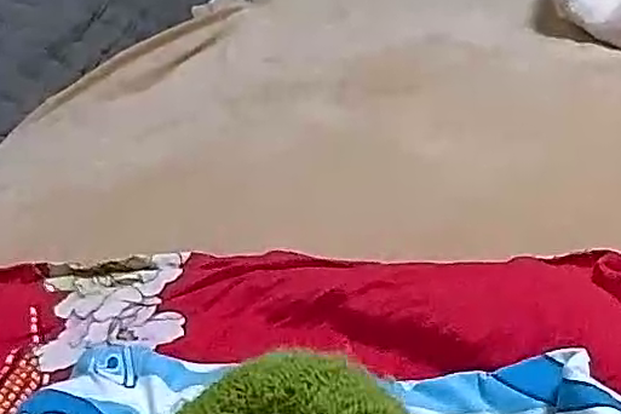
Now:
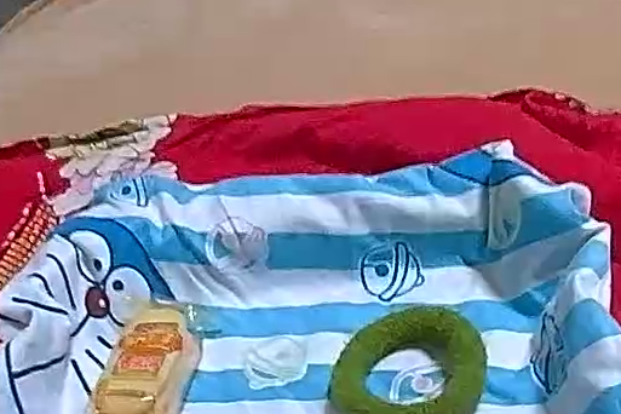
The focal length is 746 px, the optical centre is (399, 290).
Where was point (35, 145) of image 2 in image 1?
[34, 272]
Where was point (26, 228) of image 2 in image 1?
[7, 380]
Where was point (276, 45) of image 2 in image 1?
[313, 168]
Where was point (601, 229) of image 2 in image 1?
out of view
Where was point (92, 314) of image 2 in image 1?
out of view
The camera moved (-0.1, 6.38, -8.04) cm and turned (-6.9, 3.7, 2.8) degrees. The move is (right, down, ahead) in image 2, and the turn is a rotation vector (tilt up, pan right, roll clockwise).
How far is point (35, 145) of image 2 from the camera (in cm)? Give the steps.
Same point in image 1: (34, 272)
Lens distortion: too large to triangulate
Depth ≈ 58.6 cm
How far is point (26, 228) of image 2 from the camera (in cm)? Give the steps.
Same point in image 1: (7, 380)
Lens distortion: too large to triangulate
Depth ≈ 48.4 cm
